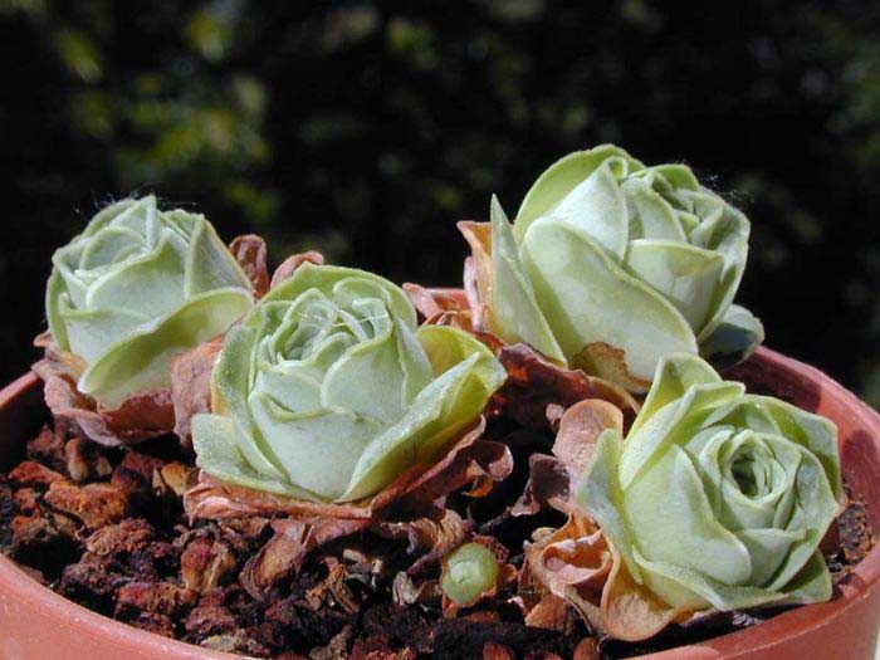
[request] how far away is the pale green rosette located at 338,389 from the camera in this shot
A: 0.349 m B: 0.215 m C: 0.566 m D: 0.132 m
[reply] B: 0.215 m
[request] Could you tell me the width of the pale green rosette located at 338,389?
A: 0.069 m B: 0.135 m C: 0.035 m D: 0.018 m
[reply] C: 0.035 m
